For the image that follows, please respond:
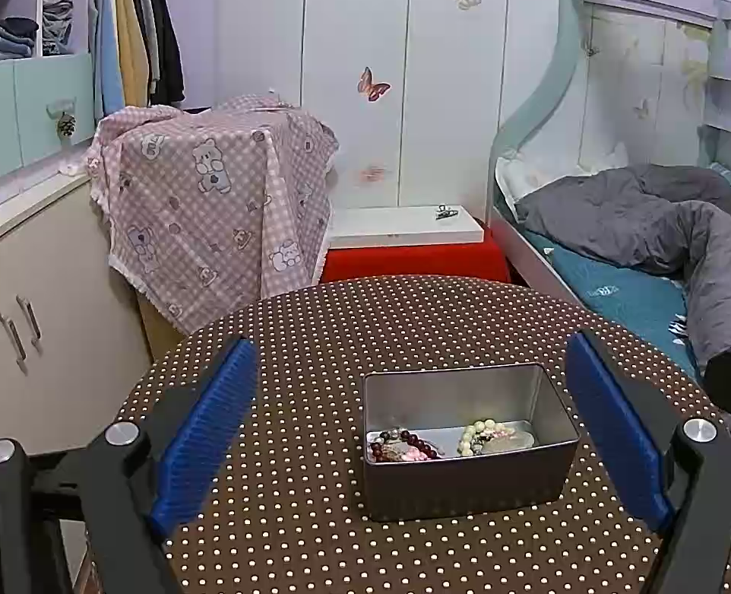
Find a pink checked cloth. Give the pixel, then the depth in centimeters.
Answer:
(215,201), 105.4 centimeters

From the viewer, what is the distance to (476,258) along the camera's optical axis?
1.580 m

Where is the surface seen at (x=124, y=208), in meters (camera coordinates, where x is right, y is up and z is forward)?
(-0.597, 0.193, 1.034)

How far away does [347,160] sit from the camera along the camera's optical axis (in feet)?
5.688

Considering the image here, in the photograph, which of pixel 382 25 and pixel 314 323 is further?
pixel 382 25

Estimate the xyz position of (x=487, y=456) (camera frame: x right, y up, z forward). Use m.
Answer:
(0.071, -0.100, 0.270)

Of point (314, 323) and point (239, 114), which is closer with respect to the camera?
point (314, 323)

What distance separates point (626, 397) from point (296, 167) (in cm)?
128.7

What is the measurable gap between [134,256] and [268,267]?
371mm

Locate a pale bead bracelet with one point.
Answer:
[485, 433]

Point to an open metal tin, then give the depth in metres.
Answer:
[469, 493], 0.289 metres

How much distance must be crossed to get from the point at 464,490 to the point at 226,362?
0.231 metres

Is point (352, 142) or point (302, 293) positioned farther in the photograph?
point (352, 142)

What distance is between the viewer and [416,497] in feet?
0.945

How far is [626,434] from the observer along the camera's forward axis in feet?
0.260

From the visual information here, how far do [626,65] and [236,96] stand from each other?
1603 millimetres

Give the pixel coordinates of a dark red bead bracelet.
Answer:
(405, 446)

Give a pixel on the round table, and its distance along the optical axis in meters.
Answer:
[333,581], 0.260 meters

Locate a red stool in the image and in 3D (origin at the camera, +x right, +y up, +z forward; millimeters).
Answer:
(416,262), at (172, 117, 1572)

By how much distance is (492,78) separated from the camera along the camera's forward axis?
161.1 cm

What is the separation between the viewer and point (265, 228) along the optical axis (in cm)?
105.5

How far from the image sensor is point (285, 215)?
105.0 cm

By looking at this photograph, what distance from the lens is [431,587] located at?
0.254 m
